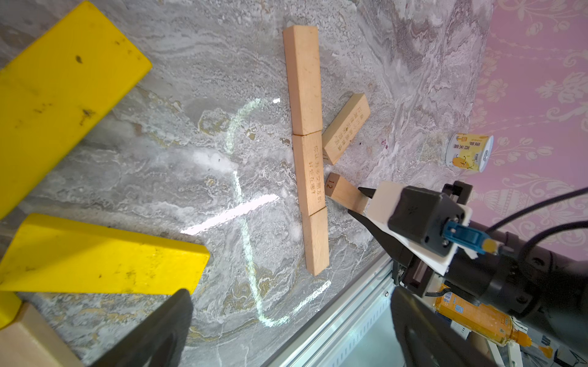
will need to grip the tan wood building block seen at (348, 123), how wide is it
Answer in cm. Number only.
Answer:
2.8
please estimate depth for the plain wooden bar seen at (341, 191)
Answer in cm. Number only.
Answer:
22.9
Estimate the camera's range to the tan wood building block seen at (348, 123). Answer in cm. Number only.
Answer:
20.9
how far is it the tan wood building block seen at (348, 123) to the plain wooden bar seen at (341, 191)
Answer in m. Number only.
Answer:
0.069
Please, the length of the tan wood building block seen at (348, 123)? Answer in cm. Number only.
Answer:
7.8
